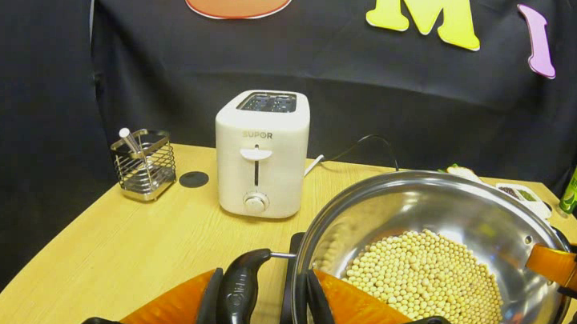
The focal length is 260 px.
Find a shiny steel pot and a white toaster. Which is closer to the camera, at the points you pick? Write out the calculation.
Shiny steel pot: at (397, 202), depth ~ 21.5 cm
White toaster: at (264, 117), depth ~ 29.0 cm
Comparison: 21.5 < 29.0
Answer: shiny steel pot
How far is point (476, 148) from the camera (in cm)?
55.1
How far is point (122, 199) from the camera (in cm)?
34.3
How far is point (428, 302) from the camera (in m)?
0.143
